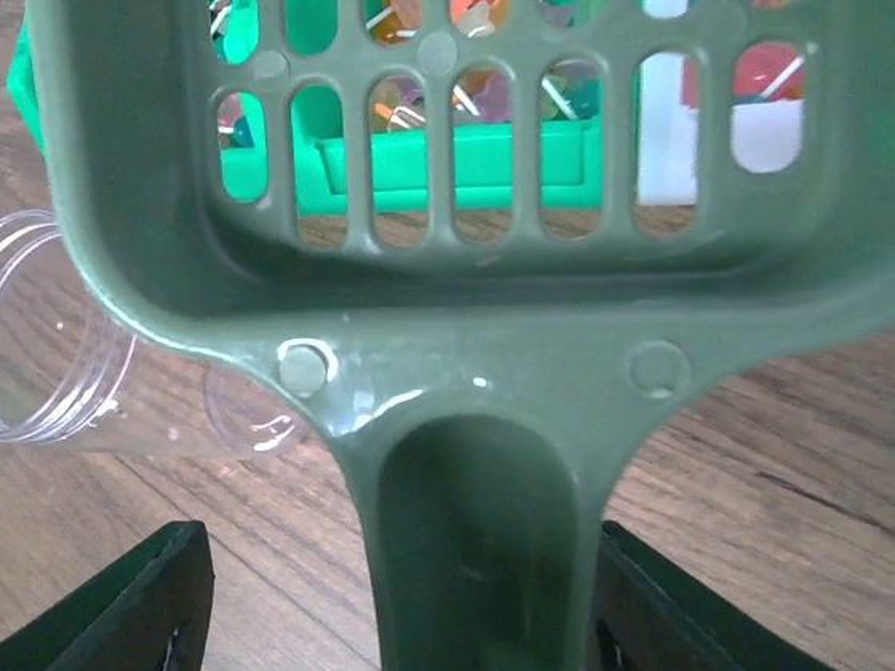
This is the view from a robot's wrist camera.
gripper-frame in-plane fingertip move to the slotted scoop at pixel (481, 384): Right: 0.4 inches and up: 1.5 inches
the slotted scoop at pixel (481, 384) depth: 2.6 inches
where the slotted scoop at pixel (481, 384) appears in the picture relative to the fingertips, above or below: Above
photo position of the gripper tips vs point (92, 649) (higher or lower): Higher
